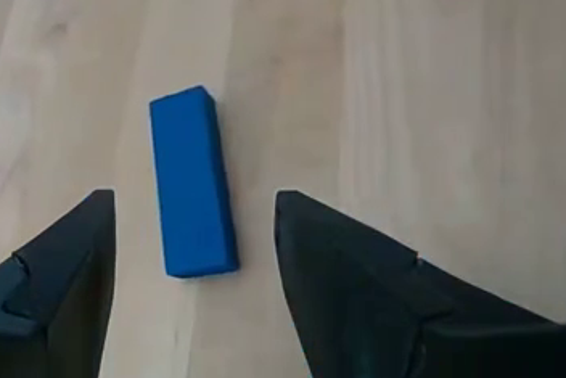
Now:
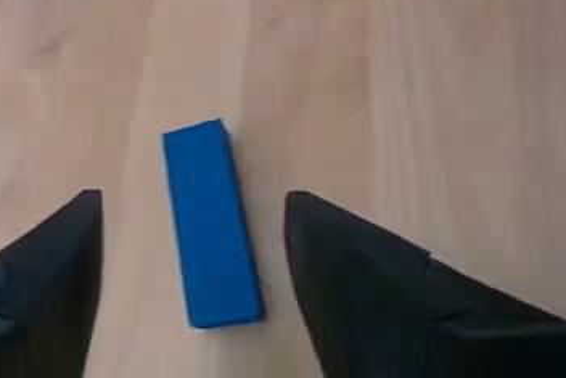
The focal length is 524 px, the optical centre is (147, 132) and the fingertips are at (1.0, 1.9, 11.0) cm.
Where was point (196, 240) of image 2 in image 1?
[175, 198]
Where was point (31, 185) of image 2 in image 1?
[39, 158]
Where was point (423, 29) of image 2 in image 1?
out of view
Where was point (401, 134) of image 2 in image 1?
[370, 97]
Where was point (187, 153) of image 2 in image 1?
[171, 119]
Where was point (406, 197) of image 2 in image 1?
[371, 157]
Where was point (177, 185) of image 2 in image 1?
[161, 149]
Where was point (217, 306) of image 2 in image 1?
[190, 257]
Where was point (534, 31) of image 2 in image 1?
out of view
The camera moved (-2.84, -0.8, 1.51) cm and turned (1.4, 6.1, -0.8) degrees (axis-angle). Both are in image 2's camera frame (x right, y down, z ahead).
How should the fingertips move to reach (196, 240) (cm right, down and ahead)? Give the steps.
Same point in image 1: (175, 198)
Lens distortion: small
Corrected for the turn = (175, 198) rotated by (-1.4, -6.1, 0.8) degrees = (118, 211)
Parallax in x = 118 - 196 = -78 px
Pixels from centre = 118 - 147 = -29 px
Depth = (focal length * move right - pixels from centre * move ahead) / parallax = (524 * (-2.84) - (-29) * 1.51) / (-78) = (-1488.16 - (-43.79)) / (-78) = -1444.37 / (-78) = 18.5 cm
Right of the camera = (x - centre x) * depth / focal length = (196 - 147) * 18.5 / 524 = 1.7 cm
Down from the camera = (y - centre y) * depth / focal length = (240 - 132) * 18.5 / 524 = 3.8 cm
From the fingertips = (right, down, depth) - fingertips = (1.7, 3.8, 18.5) - (1.0, 1.9, 11.0) = (0.7, 1.9, 7.5) cm
If I closed now, would that point be between the fingertips? no
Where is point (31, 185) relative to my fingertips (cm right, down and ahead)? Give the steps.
Same point in image 1: (39, 158)
Lens distortion: small
Corrected for the turn = (39, 158) rotated by (-1.4, -6.1, 0.8) degrees = (-21, 170)
Parallax in x = -21 - 31 = -52 px
Pixels from centre = -21 - 147 = -168 px
Depth = (focal length * move right - pixels from centre * move ahead) / parallax = (524 * (-2.84) - (-168) * 1.51) / (-52) = (-1488.16 - (-253.68)) / (-52) = -1234.48 / (-52) = 23.7 cm
Right of the camera = (x - centre x) * depth / focal length = (31 - 147) * 23.7 / 524 = -5.2 cm
Down from the camera = (y - centre y) * depth / focal length = (185 - 132) * 23.7 / 524 = 2.4 cm
From the fingertips = (right, down, depth) - fingertips = (-5.2, 2.4, 23.7) - (1.0, 1.9, 11.0) = (-6.2, 0.5, 12.7) cm
If I closed now, would that point be between the fingertips? no
